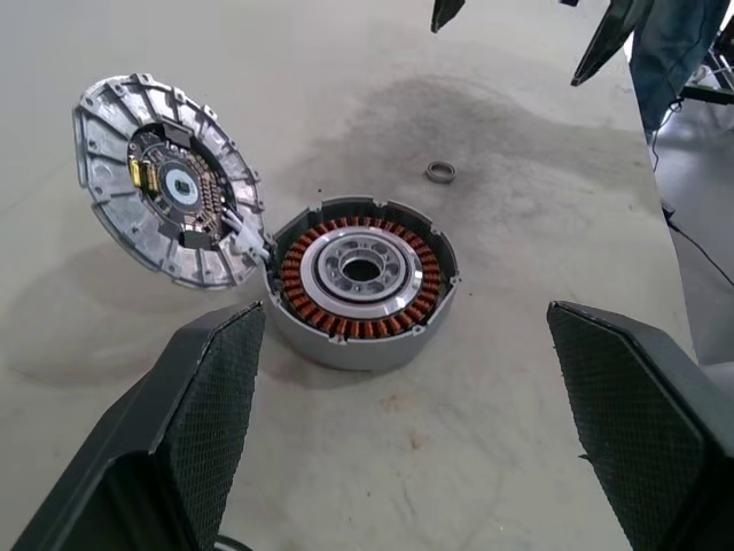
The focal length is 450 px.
The z-distance from the camera to pixel x=303, y=403 is 19.1 cm.
Compared with pixel x=220, y=464, pixel x=416, y=288 is farther from the lens by 13.4 cm.
The estimated depth of pixel x=506, y=316 from the camera is 22.9 cm.
Pixel x=117, y=172 has a depth from the camera of 15.6 cm.
Comparing pixel x=139, y=343 with pixel x=455, y=162, the object at greater depth is pixel x=455, y=162.
